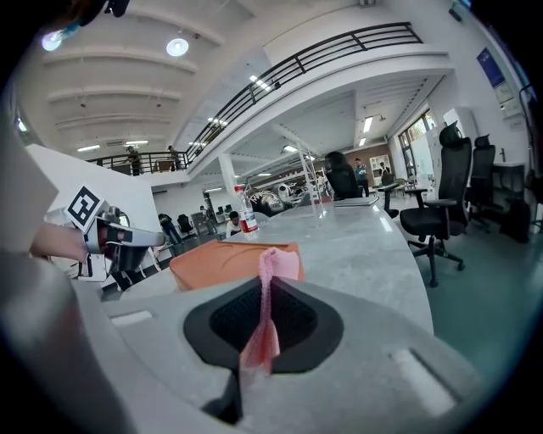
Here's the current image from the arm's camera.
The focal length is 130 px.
Prompt: At what distance from the camera does the surface at (271,126) appear in m? Digits only.
Response: 2.54

Prompt: Which has more distance from the camera: the cloth at (265,285) or the surface at (172,148)?
Response: surface at (172,148)

Prompt: Find the depth of the surface at (204,218). In m, please. Digits only.
Response: 4.92

Prompt: How far are the surface at (204,218) and the cloth at (265,285) from each other in m? Digits only.
Response: 5.48

Prompt: Which is farther out, the surface at (239,275) or the surface at (316,196)?
Response: surface at (316,196)

